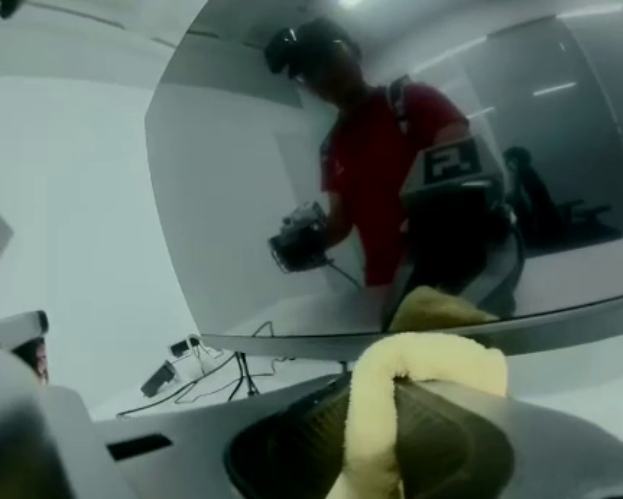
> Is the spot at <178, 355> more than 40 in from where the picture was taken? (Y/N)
N
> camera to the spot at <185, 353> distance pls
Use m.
It's about 0.60 m away.
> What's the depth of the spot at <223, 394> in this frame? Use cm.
38 cm or so.
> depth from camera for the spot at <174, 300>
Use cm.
Depth: 114 cm.
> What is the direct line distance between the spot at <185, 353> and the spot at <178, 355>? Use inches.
Around 1 in, point to point.
